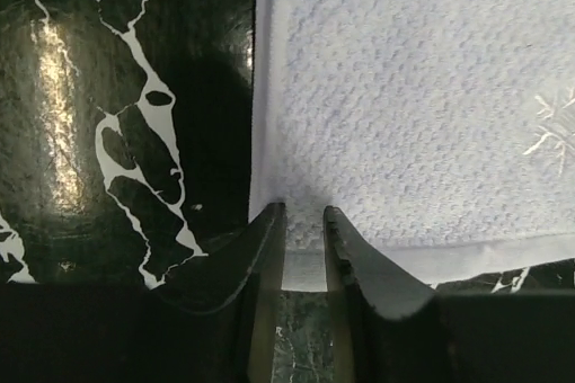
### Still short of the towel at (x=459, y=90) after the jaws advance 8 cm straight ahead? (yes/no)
no

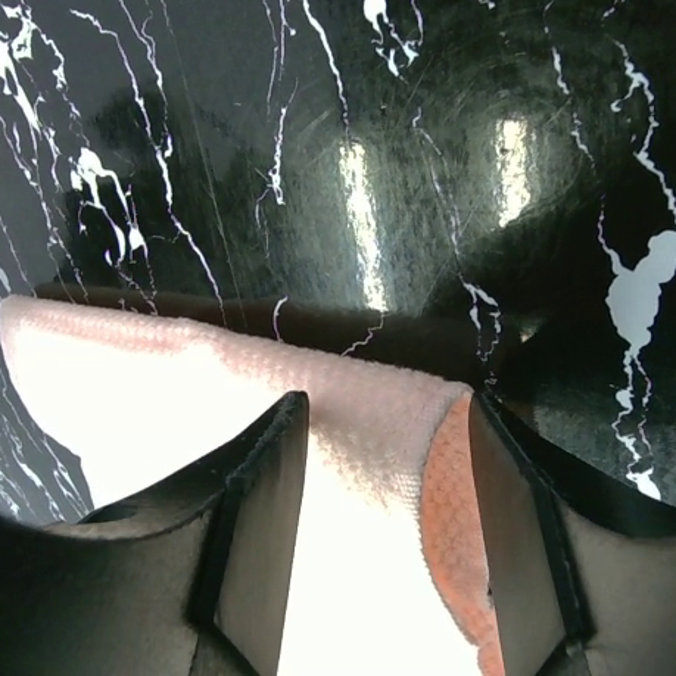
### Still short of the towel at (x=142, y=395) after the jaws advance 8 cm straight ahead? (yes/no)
no

